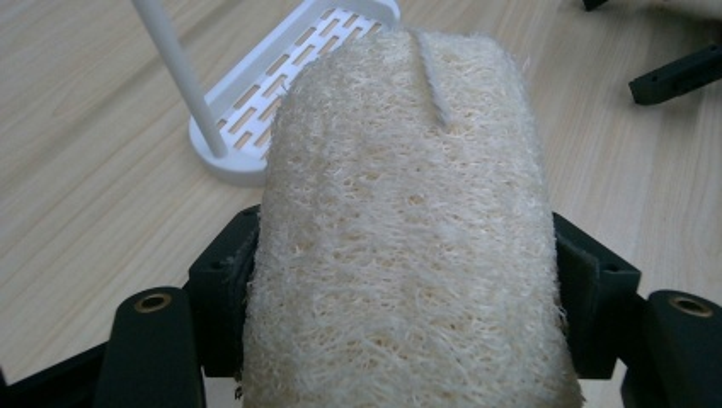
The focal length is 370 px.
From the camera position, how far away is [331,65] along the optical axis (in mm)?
64

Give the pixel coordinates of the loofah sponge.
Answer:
(399, 238)

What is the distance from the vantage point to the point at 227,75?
0.693ft

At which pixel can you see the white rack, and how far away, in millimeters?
(256, 102), 219 millimeters

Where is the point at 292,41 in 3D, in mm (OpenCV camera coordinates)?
(-46, -107, 243)

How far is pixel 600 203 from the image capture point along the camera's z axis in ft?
0.649

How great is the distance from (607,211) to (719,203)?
0.065 meters

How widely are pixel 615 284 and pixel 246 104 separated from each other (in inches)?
8.03

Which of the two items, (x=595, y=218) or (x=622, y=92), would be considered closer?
(x=595, y=218)

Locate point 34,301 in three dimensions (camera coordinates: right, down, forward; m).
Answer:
(-0.147, 0.044, 0.165)

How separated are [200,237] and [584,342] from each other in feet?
0.544

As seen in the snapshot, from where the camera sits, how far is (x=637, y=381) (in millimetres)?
63

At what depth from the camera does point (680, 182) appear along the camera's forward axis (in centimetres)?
20.6

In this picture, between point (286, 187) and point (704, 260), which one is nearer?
point (286, 187)

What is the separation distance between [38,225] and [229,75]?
0.404 feet

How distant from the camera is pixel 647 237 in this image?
18.9 centimetres

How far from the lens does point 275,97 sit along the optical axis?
22.1cm

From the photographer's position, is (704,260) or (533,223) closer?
(533,223)

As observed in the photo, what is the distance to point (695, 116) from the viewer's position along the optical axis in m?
0.229
